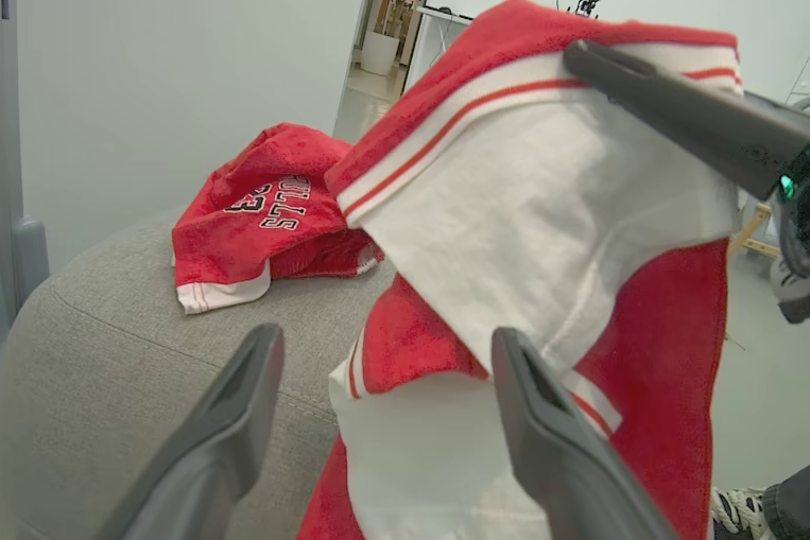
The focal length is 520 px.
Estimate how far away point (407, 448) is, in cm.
22.1
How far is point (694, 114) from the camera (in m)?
0.162
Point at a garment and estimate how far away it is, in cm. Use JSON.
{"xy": [260, 231], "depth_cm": 36.0}
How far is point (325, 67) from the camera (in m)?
1.231
